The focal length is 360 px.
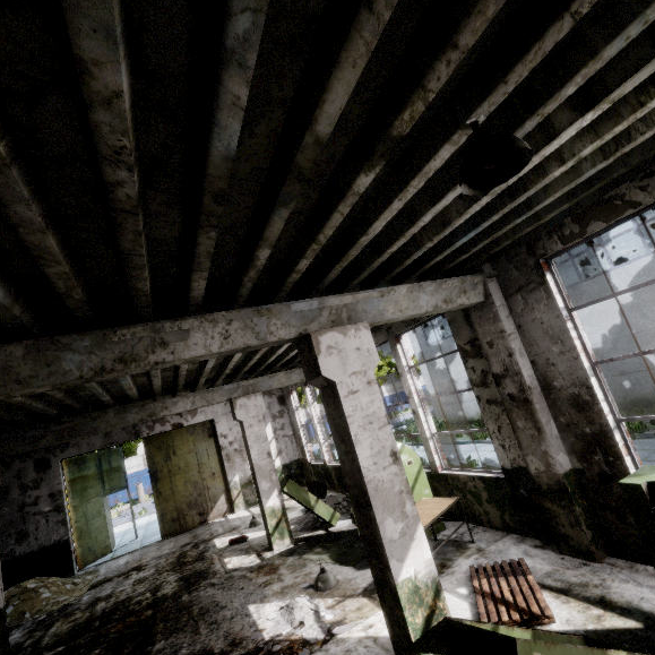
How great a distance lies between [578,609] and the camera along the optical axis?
4218 mm

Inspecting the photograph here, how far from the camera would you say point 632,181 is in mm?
4251

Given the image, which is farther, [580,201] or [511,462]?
[511,462]

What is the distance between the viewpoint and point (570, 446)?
17.4 ft

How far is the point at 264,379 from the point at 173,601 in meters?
5.35

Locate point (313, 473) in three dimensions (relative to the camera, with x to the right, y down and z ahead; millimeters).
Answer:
(-580, 6034, 14677)

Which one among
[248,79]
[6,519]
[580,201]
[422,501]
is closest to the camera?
[248,79]

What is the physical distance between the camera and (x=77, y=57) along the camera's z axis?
4.38ft

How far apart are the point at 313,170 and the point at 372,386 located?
8.74 feet

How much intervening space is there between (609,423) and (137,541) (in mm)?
17052

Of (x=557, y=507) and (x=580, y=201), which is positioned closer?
(x=580, y=201)

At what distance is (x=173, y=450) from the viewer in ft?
46.9

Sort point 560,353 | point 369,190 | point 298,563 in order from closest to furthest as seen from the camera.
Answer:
point 369,190, point 560,353, point 298,563

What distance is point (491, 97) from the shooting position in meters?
2.24

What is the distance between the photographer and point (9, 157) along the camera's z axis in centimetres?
165

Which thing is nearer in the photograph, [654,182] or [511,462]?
[654,182]

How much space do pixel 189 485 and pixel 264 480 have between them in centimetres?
673

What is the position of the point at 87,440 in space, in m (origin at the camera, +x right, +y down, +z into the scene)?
(-8.96, 4.24, 13.02)

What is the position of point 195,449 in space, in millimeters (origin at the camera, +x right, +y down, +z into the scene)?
(-5500, 5082, 14614)

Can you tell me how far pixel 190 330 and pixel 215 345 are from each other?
0.31 meters

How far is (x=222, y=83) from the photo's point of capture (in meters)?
1.61

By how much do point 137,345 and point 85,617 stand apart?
28.2ft

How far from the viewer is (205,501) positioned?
14.2 m
